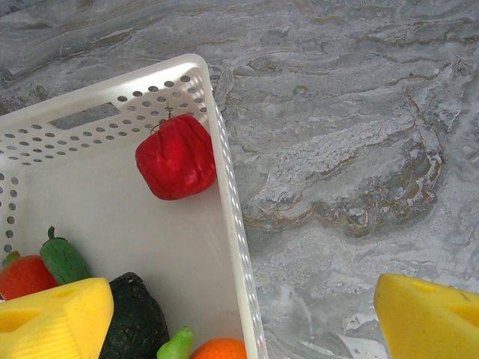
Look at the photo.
the on-screen vertical direction for getting the black avocado to the red pepper is up
Decreasing the gripper's distance from the black avocado requires a lateral move to the left.
Best lateral move for the gripper to clear the red pepper: right.
